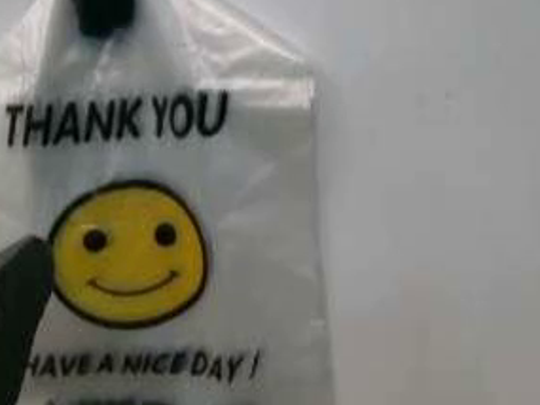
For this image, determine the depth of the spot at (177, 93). about 45.0 cm
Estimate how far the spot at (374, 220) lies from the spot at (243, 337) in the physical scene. about 12.1 cm
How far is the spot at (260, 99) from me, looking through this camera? about 44.6 cm
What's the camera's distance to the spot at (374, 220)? about 47.3 cm
